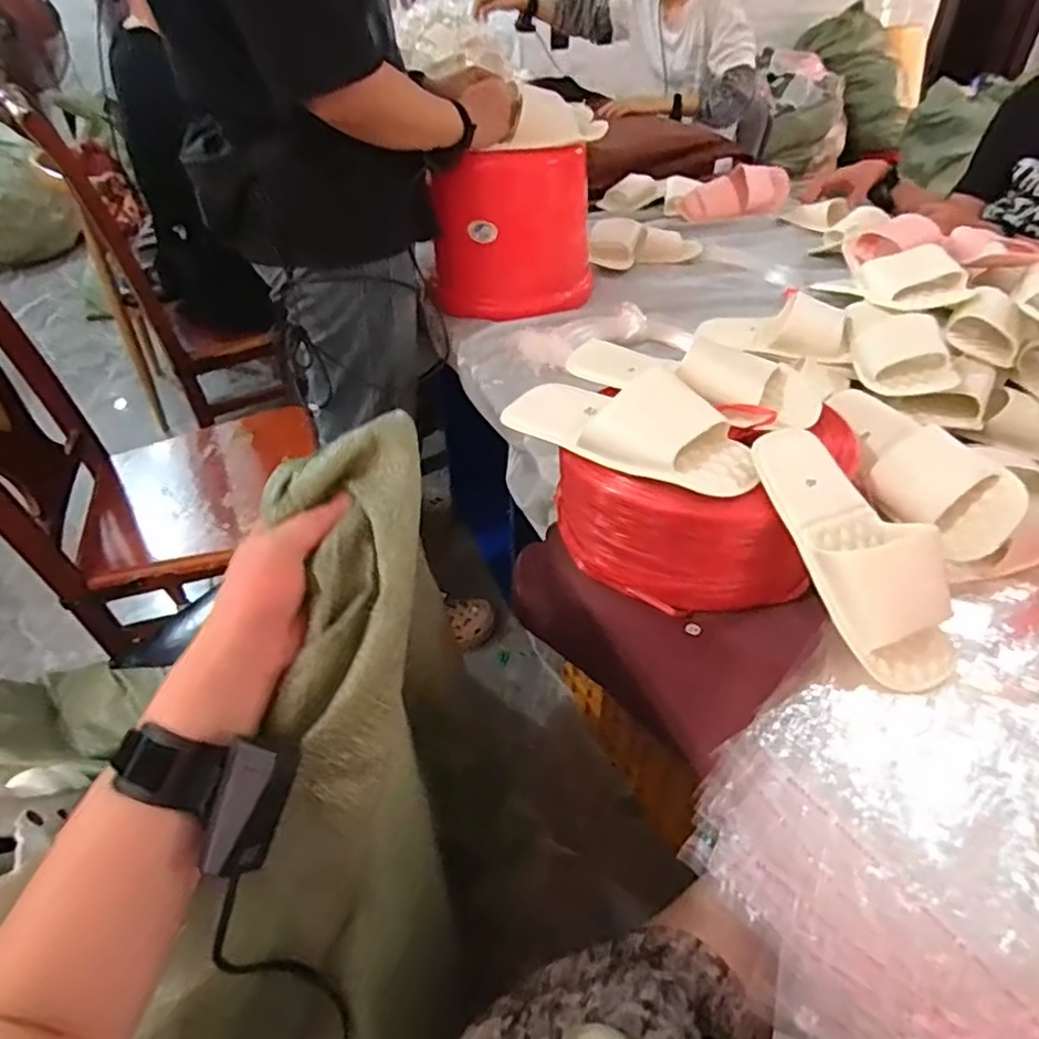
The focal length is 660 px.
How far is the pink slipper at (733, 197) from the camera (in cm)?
146.0
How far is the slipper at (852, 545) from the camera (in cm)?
53.3
